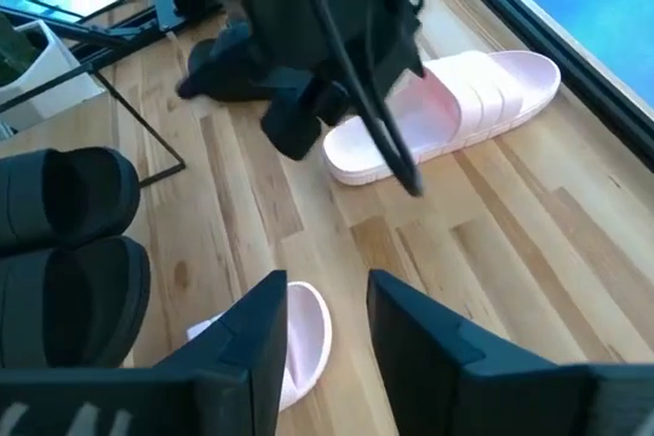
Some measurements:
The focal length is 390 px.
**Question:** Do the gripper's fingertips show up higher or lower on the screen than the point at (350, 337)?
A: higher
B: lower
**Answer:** A

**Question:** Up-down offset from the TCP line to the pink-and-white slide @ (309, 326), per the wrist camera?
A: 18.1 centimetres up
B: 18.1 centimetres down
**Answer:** B

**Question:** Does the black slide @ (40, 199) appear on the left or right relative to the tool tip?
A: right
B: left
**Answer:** B

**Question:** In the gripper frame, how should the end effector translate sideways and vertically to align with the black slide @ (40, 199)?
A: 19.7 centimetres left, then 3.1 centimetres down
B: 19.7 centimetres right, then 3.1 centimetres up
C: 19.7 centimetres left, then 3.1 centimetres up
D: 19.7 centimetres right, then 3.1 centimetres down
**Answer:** A

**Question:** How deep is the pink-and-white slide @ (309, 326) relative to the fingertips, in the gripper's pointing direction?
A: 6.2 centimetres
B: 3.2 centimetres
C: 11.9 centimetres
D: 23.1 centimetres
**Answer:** D

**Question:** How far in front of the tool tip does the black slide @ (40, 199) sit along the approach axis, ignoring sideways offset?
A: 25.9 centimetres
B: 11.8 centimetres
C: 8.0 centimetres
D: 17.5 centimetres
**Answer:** D

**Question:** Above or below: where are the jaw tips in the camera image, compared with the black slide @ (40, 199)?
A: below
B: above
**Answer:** A

